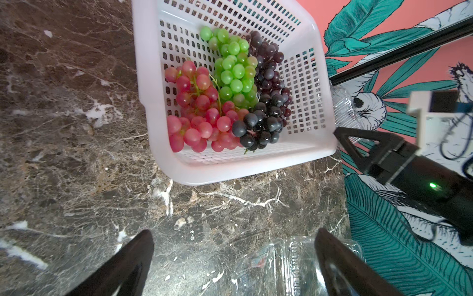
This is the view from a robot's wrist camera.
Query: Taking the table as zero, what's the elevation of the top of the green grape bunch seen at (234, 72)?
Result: approx. 7.0cm
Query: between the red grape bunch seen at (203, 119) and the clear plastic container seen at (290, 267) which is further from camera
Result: the clear plastic container
